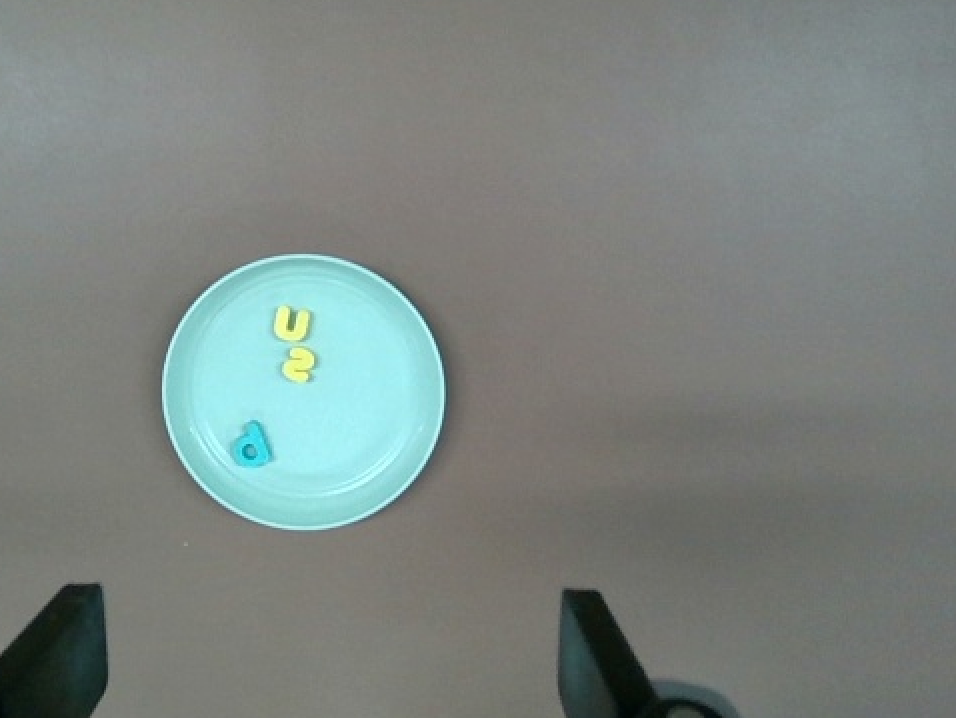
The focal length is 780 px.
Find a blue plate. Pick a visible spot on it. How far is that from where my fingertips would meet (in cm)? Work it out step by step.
Where the fingertips would meet: pixel (340, 606), depth ≈ 16.4 cm
Blue plate: pixel (349, 437), depth ≈ 56.8 cm
Ahead = object depth - fingertip depth = 56.8 - 16.4 = 40.4 cm
Right of the fingertips ≈ -2.0 cm
Down from the fingertips ≈ 2.2 cm
Distance = √(ahead² + right² + down²) = √(40.4² + (-2.0)² + 2.2²) = 40.5 cm
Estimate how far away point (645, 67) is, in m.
0.540
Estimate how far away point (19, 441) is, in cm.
57.5
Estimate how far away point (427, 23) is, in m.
0.535
